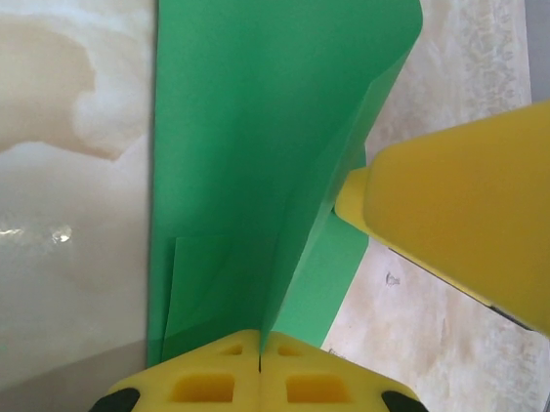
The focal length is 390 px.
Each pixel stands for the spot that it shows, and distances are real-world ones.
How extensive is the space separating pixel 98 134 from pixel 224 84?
41 millimetres

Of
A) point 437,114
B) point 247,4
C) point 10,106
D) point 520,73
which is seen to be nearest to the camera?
point 10,106

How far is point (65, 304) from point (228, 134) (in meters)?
0.059

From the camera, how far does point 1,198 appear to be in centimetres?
6.6

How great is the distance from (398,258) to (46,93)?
0.522 ft

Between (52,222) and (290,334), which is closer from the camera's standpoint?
(52,222)

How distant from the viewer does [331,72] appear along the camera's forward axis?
0.476ft

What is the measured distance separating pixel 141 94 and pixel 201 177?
25mm

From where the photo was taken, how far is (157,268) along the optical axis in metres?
0.088

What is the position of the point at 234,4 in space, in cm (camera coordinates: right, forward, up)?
(-1.2, 11.2, 5.9)

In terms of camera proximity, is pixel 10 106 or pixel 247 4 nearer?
pixel 10 106

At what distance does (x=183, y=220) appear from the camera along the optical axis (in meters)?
0.095

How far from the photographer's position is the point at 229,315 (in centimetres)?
10.2

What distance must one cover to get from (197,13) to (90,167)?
0.052 meters

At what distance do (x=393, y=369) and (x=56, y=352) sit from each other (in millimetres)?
148

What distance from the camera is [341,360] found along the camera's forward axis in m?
0.074

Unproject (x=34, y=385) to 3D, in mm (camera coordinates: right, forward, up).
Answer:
(-44, 68, -33)

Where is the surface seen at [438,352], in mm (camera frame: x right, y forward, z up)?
(91, 217, -82)

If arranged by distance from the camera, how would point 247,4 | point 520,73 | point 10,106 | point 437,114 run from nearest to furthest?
point 10,106
point 247,4
point 437,114
point 520,73

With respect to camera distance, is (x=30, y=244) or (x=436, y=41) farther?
(x=436, y=41)

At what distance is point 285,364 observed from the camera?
0.072 m

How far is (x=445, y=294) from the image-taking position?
23.0 cm

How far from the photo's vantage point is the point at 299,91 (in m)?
0.132
